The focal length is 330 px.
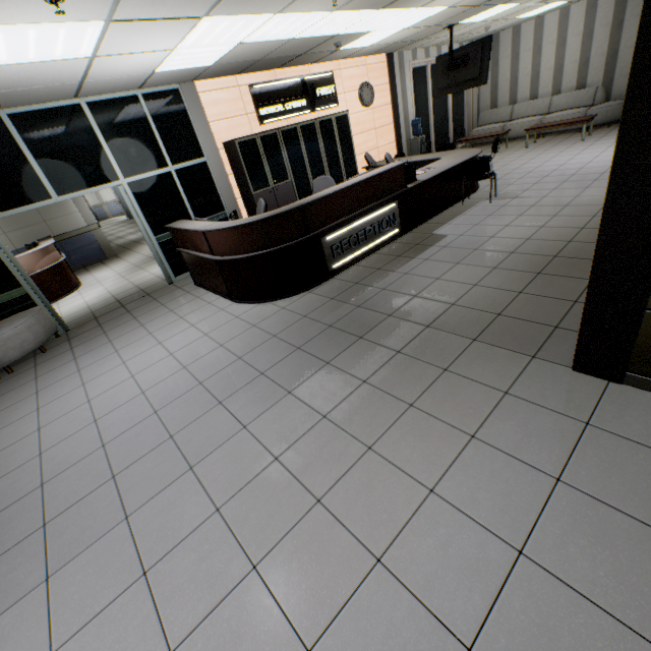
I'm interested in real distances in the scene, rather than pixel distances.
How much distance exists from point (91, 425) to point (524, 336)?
14.2ft

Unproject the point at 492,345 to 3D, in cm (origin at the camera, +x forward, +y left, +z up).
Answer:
(294, -151, -18)

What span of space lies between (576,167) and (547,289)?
223 inches

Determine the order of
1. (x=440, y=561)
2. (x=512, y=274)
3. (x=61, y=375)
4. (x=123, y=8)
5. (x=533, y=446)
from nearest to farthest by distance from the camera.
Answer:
1. (x=440, y=561)
2. (x=533, y=446)
3. (x=123, y=8)
4. (x=512, y=274)
5. (x=61, y=375)

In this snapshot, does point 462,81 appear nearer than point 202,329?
No

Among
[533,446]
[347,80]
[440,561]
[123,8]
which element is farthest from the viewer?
[347,80]

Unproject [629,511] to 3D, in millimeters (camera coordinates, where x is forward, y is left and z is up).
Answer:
(1662, -1550, -948)

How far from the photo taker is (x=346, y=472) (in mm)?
2219

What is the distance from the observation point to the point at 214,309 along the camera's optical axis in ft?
16.9

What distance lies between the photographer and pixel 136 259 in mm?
9766

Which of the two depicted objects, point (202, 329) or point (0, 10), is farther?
point (202, 329)

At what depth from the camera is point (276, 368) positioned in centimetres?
342

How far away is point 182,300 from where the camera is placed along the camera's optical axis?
5.85m

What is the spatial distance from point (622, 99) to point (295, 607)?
14603 millimetres

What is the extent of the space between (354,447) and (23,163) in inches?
256

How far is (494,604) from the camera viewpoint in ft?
4.87

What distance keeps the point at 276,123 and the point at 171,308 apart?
4962 millimetres

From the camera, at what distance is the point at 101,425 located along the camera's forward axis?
330cm

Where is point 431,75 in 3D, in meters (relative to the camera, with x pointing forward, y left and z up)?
(10.70, -3.49, 8.21)

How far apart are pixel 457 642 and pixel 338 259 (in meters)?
4.40

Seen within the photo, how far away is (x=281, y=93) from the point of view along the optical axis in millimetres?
7316

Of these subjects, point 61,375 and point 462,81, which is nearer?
point 61,375

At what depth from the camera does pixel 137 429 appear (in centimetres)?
312
